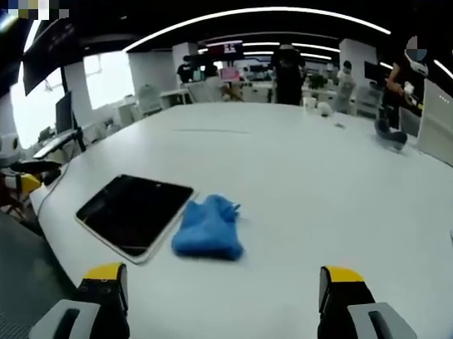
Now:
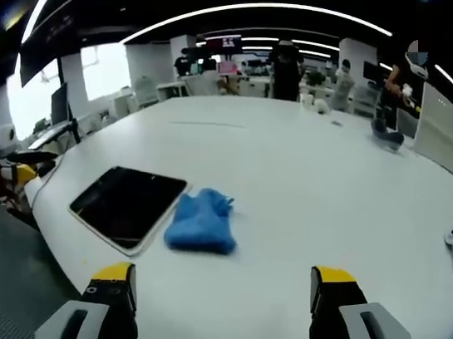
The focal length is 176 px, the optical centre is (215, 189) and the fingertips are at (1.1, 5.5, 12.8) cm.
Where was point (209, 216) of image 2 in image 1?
[216, 223]
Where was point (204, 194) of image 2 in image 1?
[210, 201]
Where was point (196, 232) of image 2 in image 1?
[203, 238]
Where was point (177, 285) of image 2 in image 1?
[184, 291]
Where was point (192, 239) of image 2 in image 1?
[199, 246]
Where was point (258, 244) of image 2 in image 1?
[265, 249]
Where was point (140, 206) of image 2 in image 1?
[147, 214]
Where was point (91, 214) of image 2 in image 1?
[98, 222]
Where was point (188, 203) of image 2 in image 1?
[195, 210]
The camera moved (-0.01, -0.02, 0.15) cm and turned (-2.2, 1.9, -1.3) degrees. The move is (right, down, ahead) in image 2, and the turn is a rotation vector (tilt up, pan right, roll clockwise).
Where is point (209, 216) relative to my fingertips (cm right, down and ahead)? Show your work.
In image 1: (216, 223)
Lens distortion: small
With the camera's turn undone = (216, 223) rotated by (2.2, -1.9, 1.3) degrees = (209, 216)
Parallax in x = 209 − 209 = 0 px, too small to triangulate
Depth by eye ≈ 21.1 cm
Right of the camera = (x − centre x) × depth / focal length = (209 − 215) × 21.1 / 176 = -0.7 cm
Down from the camera = (y − centre y) × depth / focal length = (216 − 189) × 21.1 / 176 = 3.2 cm
From the fingertips = (right, down, depth) − fingertips = (-0.7, 3.2, 21.1) − (1.1, 5.5, 12.8) = (-1.8, -2.3, 8.3) cm
Between the fingers? no
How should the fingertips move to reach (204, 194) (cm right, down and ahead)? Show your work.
In image 1: (210, 201)
Lens distortion: small
With the camera's turn undone = (210, 201) rotated by (2.2, -1.9, 1.3) degrees = (204, 194)
Parallax in x = 204 − 204 = 0 px, too small to triangulate
Depth by eye ≈ 24.8 cm
Right of the camera = (x − centre x) × depth / focal length = (204 − 215) × 24.8 / 176 = -1.6 cm
Down from the camera = (y − centre y) × depth / focal length = (194 − 189) × 24.8 / 176 = 0.7 cm
From the fingertips = (right, down, depth) − fingertips = (-1.6, 0.7, 24.8) − (1.1, 5.5, 12.8) = (-2.7, -4.8, 12.0) cm
Between the fingers? no
